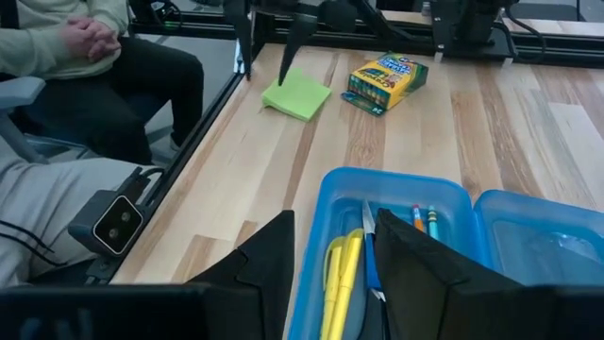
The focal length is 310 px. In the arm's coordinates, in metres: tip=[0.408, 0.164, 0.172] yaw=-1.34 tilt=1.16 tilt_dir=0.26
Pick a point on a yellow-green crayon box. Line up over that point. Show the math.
Yellow-green crayon box: at (386, 80)
Where the gripper would land: below the image
Gap right in the image ≈ 0.092 m
Gap up in the image ≈ 0.323 m
Image right, in the arm's axes = (cos(yaw), sin(yaw)) = (cos(-1.34), sin(-1.34)) = (0.229, -0.973)
Image up, in the arm's axes = (-sin(yaw), cos(yaw)) = (0.973, 0.229)
Move = gap right · image right + gap up · image up = 0.092 · (0.229, -0.973) + 0.323 · (0.973, 0.229) = (0.335, -0.016) m
Target = tip + move = (0.408, 0.164) + (0.335, -0.016) = (0.743, 0.148) m
Distance to move = √(0.335² + (-0.016)²) = 0.335 m
Lined up before moving (within 0.02 m)? 0.335 ≥ 0.02, so no
